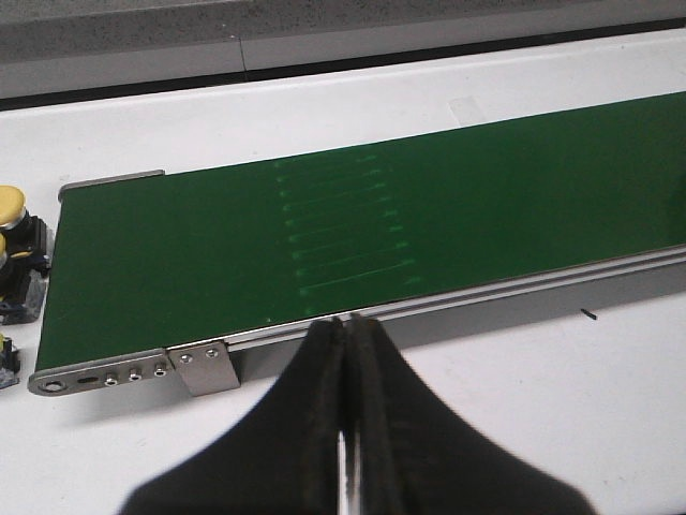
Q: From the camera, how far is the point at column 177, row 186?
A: 39.9cm.
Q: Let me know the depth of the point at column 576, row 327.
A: 39.8cm.
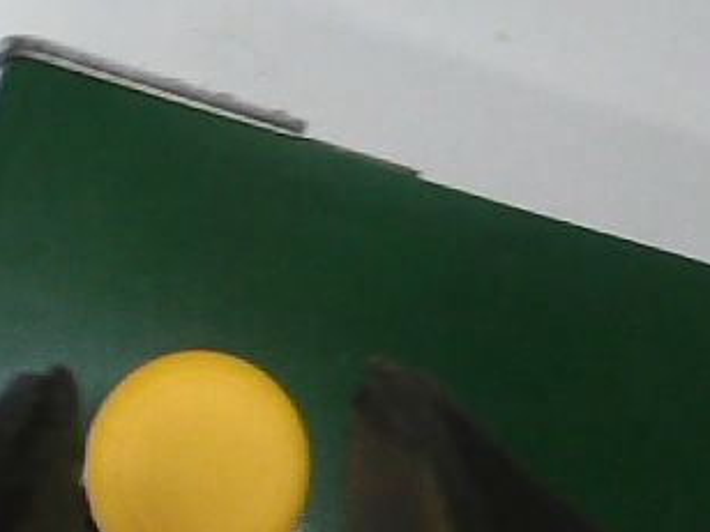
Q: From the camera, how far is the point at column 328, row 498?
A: 26.8cm.
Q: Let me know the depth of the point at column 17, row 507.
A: 10.0cm.
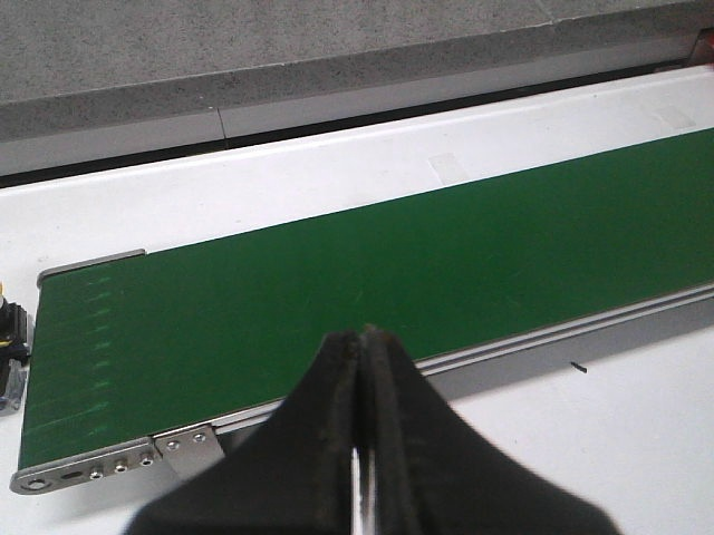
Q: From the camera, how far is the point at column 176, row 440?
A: 32.8cm.
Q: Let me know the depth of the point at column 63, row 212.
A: 54.7cm.
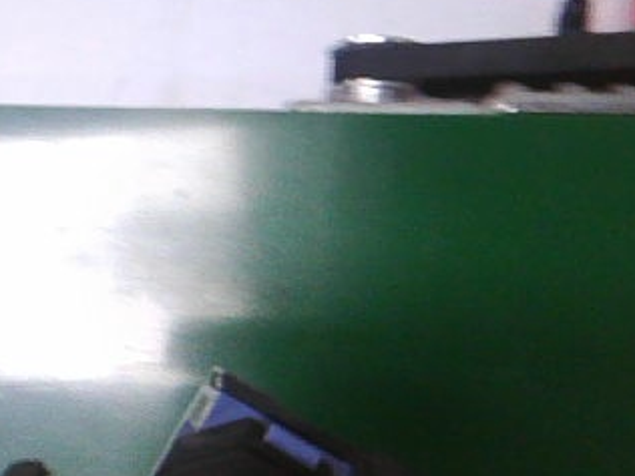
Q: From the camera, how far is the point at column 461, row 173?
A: 24.9cm.
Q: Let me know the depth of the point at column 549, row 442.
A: 24.5cm.
